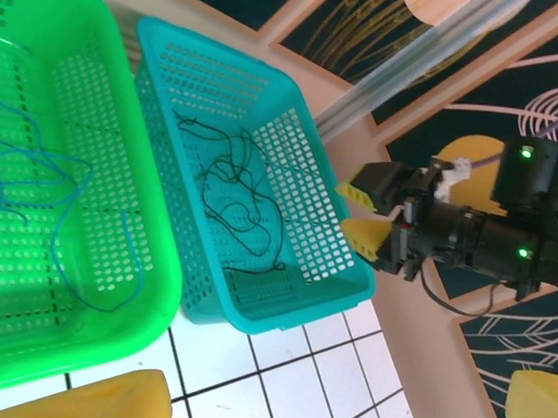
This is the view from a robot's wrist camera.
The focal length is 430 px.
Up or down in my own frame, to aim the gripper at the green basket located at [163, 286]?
down
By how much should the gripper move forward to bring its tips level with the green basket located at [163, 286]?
~8.5 inches
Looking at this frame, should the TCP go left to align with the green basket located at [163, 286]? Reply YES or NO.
YES
